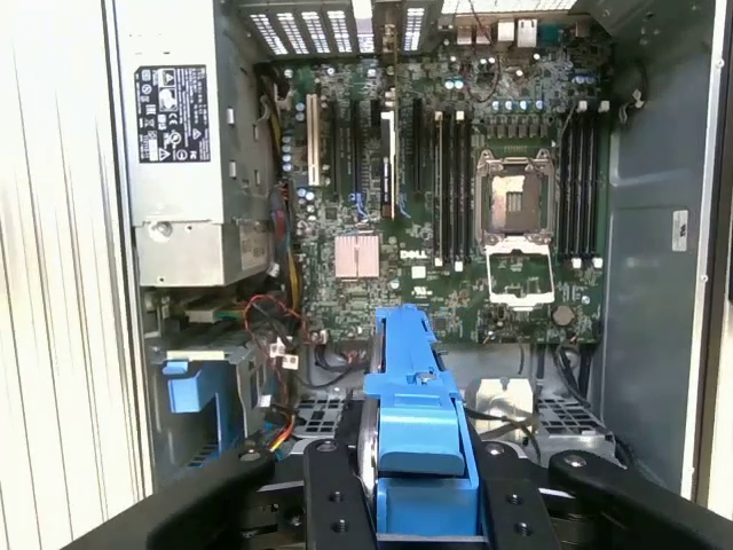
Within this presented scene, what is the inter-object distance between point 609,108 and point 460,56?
152mm

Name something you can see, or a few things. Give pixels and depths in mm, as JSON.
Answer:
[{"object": "silver power box", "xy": [178, 139], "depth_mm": 310}, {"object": "bracket", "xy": [412, 401], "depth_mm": 123}, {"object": "green circuit board", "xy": [458, 205], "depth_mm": 449}]

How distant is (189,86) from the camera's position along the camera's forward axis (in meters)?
0.305

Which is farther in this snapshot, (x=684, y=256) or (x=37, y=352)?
(x=37, y=352)

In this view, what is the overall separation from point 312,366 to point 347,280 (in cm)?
10.4

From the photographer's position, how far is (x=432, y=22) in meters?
0.383

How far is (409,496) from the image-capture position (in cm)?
10.3

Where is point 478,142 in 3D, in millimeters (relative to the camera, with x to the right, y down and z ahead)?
(110, -136, 444)

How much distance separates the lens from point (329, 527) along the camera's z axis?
0.276ft

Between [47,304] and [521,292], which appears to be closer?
[521,292]

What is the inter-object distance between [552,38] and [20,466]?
0.744 metres

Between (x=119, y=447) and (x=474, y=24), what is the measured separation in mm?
587

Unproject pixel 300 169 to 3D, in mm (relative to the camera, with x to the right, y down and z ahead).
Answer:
(-65, -112, 452)

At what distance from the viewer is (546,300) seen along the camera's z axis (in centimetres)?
43.2

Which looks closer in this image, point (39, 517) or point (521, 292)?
point (521, 292)

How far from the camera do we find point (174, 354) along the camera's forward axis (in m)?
0.340

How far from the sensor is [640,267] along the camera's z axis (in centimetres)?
39.7

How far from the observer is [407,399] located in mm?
125
